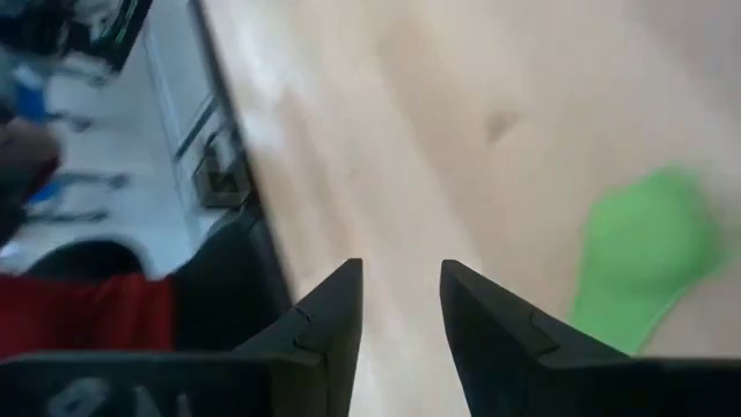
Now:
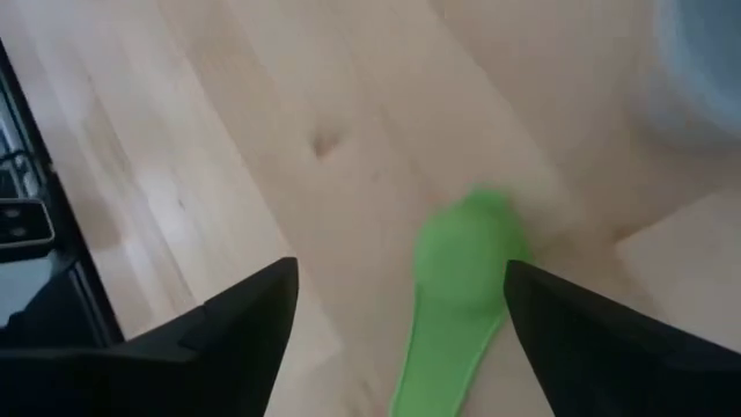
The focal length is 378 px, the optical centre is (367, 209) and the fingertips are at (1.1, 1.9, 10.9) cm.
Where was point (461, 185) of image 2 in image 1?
[641, 168]
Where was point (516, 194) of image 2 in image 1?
[706, 178]
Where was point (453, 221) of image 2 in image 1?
[634, 198]
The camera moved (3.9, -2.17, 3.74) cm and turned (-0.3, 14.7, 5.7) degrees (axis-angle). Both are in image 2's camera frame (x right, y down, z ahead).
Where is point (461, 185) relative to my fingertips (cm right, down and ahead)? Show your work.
Match in image 1: (641, 168)
Lens distortion: small
Corrected for the turn = (641, 168) rotated by (0.3, -14.7, -5.7) degrees = (510, 152)
Shift in x = 510 - 461 = 49 px
Pixels from centre = 510 - 367 = 143 px
Depth = (focal length * move right - pixels from centre * move ahead) / shift = (378 * 3.9 - 143 * 3.74) / 49 = (1474.2 - 534.82) / 49 = 939.38 / 49 = 19.2 cm
Right of the camera = (x - centre x) * depth / focal length = (461 - 367) * 19.2 / 378 = 4.8 cm
Down from the camera = (y - centre y) * depth / focal length = (185 - 209) * 19.2 / 378 = -1.2 cm
From the fingertips = (right, down, depth) - fingertips = (4.8, -1.2, 19.2) - (1.1, 1.9, 10.9) = (3.7, -3.1, 8.3) cm
Would closing now pinch that exact spot? no
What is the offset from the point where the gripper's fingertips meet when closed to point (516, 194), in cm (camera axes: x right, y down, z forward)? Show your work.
Match in image 1: (706, 178)
Lens distortion: small
Corrected for the turn = (706, 178) rotated by (0.3, -14.7, -5.7) degrees = (558, 157)
Shift in x = 558 - 516 = 42 px
Pixels from centre = 558 - 367 = 191 px
Depth = (focal length * move right - pixels from centre * move ahead) / shift = (378 * 3.9 - 191 * 3.74) / 42 = (1474.2 - 714.34) / 42 = 759.86 / 42 = 18.1 cm
Right of the camera = (x - centre x) * depth / focal length = (516 - 367) * 18.1 / 378 = 7.1 cm
Down from the camera = (y - centre y) * depth / focal length = (194 - 209) * 18.1 / 378 = -0.7 cm
From the fingertips = (right, down, depth) - fingertips = (7.1, -0.7, 18.1) - (1.1, 1.9, 10.9) = (6.0, -2.6, 7.2) cm
Would closing now pinch that exact spot? no
